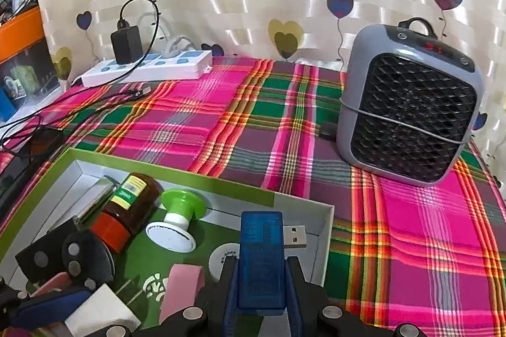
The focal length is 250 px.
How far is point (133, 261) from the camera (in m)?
0.16
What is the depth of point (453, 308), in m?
0.14
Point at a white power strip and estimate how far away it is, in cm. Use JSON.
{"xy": [190, 64], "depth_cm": 33.1}
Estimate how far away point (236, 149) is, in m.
0.23
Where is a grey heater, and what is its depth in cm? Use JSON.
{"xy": [412, 92], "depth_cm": 14.7}
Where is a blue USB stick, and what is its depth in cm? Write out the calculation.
Pixel: (261, 270)
Edges: (239, 263), (284, 263)
Size in pixels = 284 - 239 = 45 px
Real size ≈ 2.1 cm
Depth = focal length * real size / size in pixels = 250 * 2.1 / 45 = 11.7 cm
